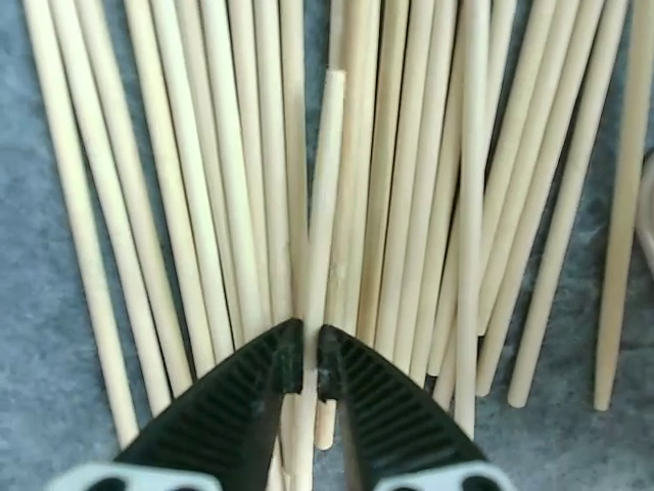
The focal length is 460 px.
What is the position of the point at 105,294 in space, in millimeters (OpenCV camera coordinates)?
(-63, 13, 126)

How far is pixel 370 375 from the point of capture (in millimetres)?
102

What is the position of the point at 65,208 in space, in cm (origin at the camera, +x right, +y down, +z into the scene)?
(-7.2, -1.0, 12.3)

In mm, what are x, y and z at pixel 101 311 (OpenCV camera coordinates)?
(-65, 18, 126)

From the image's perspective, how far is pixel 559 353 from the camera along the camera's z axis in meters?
0.139

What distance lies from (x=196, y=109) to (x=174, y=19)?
0.070ft

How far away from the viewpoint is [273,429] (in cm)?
10.0

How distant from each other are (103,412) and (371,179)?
0.104 m

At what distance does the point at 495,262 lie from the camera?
0.421 ft

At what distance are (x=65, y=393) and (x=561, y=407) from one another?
0.149 metres

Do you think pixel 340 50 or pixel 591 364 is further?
pixel 591 364

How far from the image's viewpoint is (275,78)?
11.5cm

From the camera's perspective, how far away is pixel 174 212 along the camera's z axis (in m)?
0.121

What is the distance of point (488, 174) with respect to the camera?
12.5cm

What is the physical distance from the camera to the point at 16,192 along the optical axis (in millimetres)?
121

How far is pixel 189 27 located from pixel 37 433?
12.4 cm

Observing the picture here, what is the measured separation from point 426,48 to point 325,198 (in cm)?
4.5

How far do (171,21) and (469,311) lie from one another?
0.347 feet

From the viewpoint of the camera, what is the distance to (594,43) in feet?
0.392
